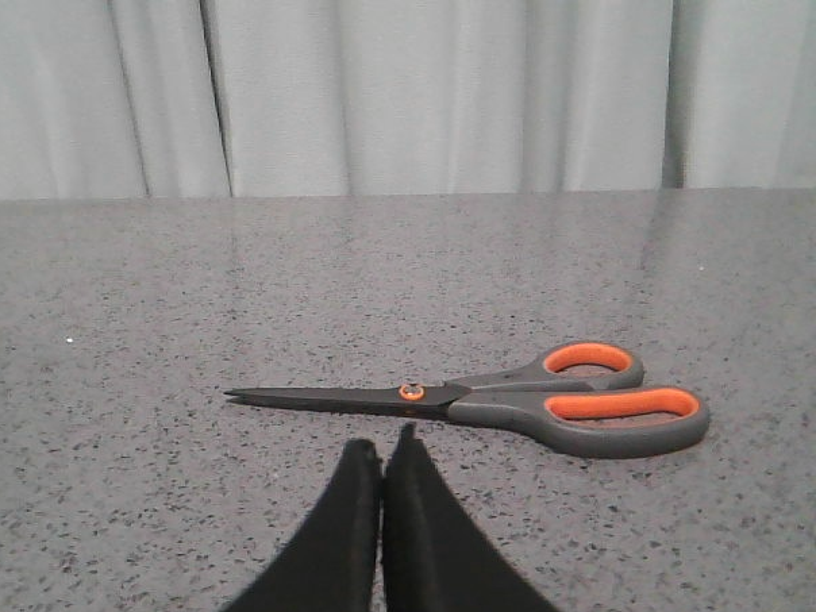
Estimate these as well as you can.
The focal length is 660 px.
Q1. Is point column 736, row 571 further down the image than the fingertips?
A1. yes

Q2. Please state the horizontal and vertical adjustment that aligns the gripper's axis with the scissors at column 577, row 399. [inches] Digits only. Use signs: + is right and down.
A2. 3.3, 2.6

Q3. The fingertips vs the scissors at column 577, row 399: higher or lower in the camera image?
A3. lower

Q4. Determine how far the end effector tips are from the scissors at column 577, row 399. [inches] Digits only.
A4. 7.3

